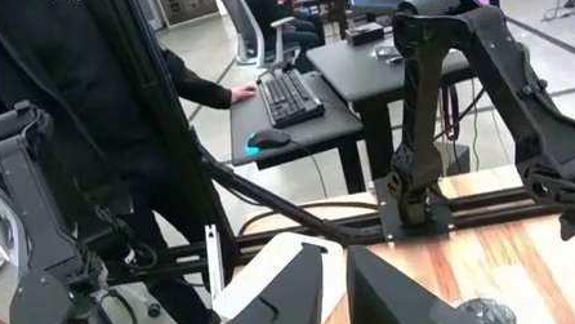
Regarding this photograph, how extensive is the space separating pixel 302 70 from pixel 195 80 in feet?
2.266

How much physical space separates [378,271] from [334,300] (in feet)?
2.016

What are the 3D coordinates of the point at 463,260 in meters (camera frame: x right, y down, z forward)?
(0.291, 0.162, 0.680)

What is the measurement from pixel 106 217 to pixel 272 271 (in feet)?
1.198

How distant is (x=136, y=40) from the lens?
0.627 meters

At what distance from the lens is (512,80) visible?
1.450 ft

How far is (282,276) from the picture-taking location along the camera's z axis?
8.3 cm

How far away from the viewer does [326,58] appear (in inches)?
57.47

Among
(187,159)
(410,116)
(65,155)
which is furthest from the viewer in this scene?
(65,155)

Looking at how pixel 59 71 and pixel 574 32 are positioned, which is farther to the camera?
pixel 574 32

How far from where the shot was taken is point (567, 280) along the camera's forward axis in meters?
0.590

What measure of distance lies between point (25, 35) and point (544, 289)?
47.58 inches

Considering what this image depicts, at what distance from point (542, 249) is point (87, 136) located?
1.065 meters

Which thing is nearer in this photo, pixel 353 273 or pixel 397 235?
pixel 353 273

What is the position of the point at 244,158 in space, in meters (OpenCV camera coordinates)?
(-0.111, -0.008, 1.097)

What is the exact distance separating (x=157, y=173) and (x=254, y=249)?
1.744ft

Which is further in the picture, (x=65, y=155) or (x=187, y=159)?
(x=65, y=155)

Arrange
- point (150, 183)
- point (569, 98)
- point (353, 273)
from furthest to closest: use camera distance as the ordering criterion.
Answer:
point (569, 98) > point (150, 183) > point (353, 273)

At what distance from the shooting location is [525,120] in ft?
1.418

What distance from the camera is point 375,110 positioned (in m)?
1.076

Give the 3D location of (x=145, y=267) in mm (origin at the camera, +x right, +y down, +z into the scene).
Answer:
(-294, 219, 863)

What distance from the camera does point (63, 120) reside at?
1095mm

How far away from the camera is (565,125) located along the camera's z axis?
425mm
